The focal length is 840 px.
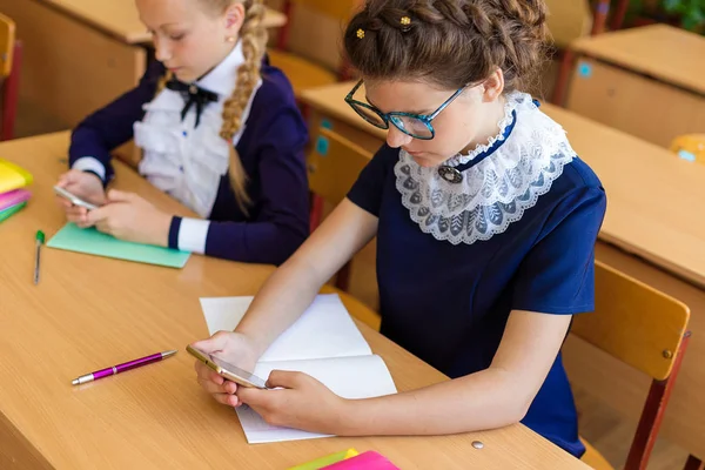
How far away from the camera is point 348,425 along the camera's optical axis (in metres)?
1.07

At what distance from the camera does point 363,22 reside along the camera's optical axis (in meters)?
1.13

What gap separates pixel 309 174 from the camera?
80.7 inches

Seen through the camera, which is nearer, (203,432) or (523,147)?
(203,432)

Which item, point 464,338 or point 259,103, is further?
point 259,103

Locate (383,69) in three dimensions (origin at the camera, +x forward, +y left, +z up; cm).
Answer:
(112, -4, 22)

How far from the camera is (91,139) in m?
1.79

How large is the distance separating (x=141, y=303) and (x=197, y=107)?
1.86 feet

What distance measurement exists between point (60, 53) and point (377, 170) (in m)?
2.09

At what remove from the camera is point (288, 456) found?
104cm

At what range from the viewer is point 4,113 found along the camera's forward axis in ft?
8.22

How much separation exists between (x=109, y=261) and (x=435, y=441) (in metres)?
0.67

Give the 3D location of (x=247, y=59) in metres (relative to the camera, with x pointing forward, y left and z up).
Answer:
(1.71, 0.22, 0.36)

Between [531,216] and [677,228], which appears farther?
[677,228]

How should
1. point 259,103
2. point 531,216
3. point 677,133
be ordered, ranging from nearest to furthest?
point 531,216 → point 259,103 → point 677,133

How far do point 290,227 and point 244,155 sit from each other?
206 millimetres

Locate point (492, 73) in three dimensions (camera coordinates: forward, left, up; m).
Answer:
(1.13, -0.19, 0.22)

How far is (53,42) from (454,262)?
91.1 inches

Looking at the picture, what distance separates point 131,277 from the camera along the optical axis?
140 cm

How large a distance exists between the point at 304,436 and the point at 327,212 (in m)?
1.31

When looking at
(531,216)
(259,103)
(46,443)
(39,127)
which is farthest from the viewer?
(39,127)

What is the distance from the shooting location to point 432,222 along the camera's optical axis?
1.35 m

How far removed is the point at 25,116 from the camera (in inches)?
150
